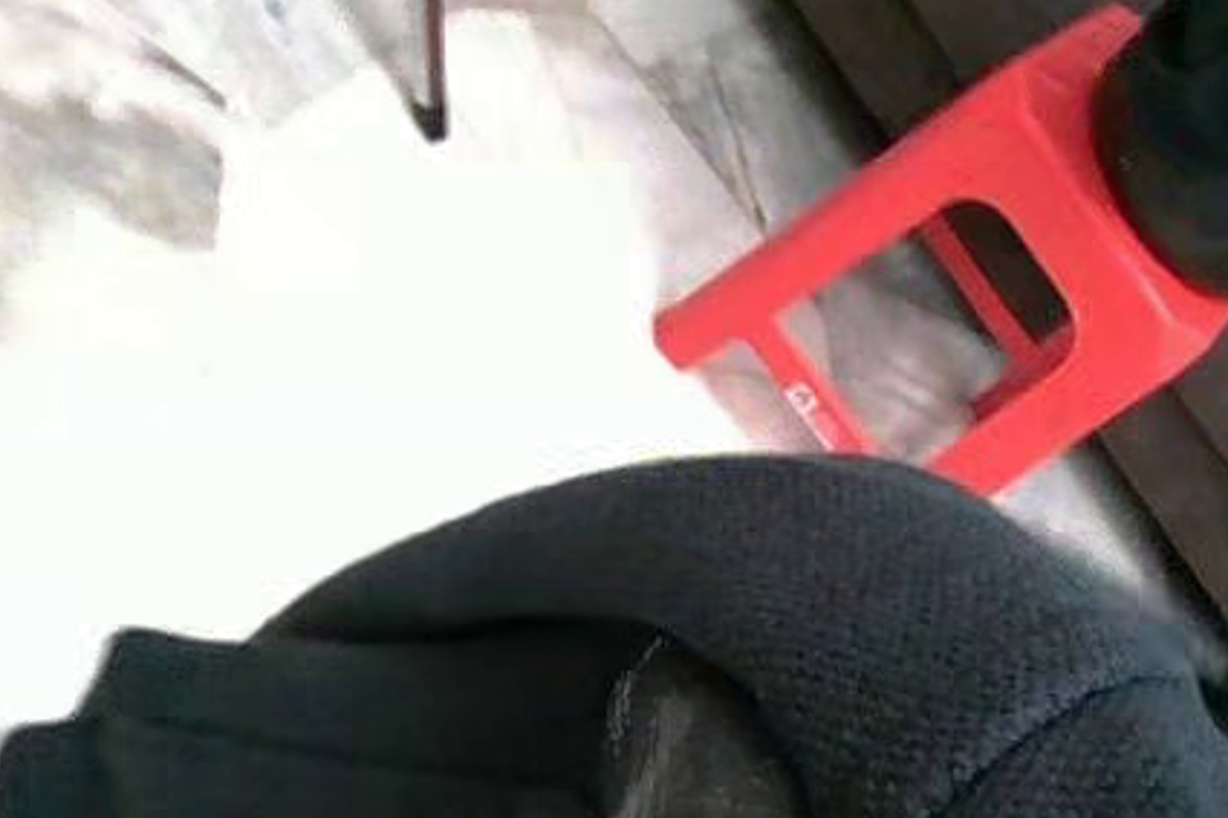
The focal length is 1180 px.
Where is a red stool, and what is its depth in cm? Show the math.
Position in the image: (1015, 145)
Edges: (882, 160), (1081, 437)
Apparent size = √((1081 - 882)² + (437 - 160)²) = 341 px
Real size ≈ 27.1 cm
Depth = focal length · real size / apparent size = 1180 · 27.1 / 341 = 93.8 cm
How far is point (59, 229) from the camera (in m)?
0.826
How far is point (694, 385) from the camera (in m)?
1.121
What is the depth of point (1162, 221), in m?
0.832
